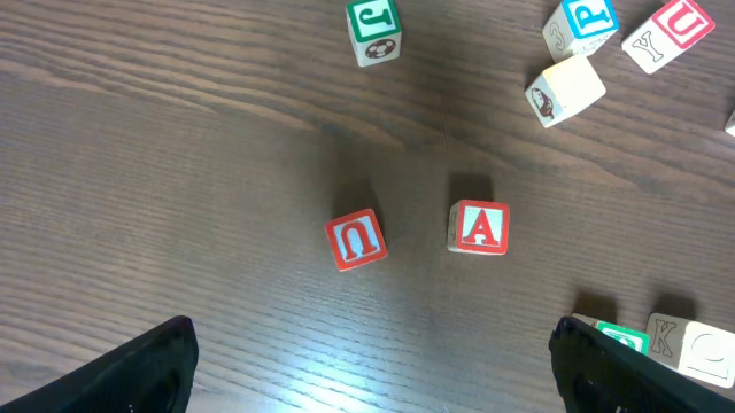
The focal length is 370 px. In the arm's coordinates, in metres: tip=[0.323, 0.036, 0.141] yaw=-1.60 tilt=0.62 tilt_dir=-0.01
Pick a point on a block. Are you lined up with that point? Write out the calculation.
Block: pixel (353, 230)
Where the gripper would land if lowered vertically: (369, 296)
Error right in the picture ≈ -0.010 m
Error up in the picture ≈ 0.040 m
Picture right, in the arm's axes = (cos(yaw), sin(yaw)) = (cos(-1.60), sin(-1.60)) = (-0.029, -1.000)
Picture up, in the arm's axes = (-sin(yaw), cos(yaw)) = (1.000, -0.029)
Move = error right × picture right + error up × picture up = -0.010 × (-0.029, -1.000) + 0.040 × (1.000, -0.029) = (0.040, 0.009) m
Goal = tip + move = (0.323, 0.036) + (0.040, 0.009) = (0.363, 0.045) m
Length of the move = √(0.040² + 0.009²) = 0.041 m
Lined up (within 0.02 m)? 0.041 ≥ 0.02, so no
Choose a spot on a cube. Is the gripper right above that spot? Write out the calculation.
Cube: pixel (373, 23)
Where the gripper would land if lowered vertically: (369, 296)
Error right in the picture ≈ 0.001 m
Error up in the picture ≈ 0.172 m
Picture right, in the arm's axes = (cos(yaw), sin(yaw)) = (cos(-1.60), sin(-1.60)) = (-0.029, -1.000)
Picture up, in the arm's axes = (-sin(yaw), cos(yaw)) = (1.000, -0.029)
Move = error right × picture right + error up × picture up = 0.001 × (-0.029, -1.000) + 0.172 × (1.000, -0.029) = (0.172, -0.006) m
Goal = tip + move = (0.323, 0.036) + (0.172, -0.006) = (0.495, 0.030) m
Length of the move = √(0.172² + (-0.006)²) = 0.172 m
Lined up (within 0.02 m)? 0.172 ≥ 0.02, so no
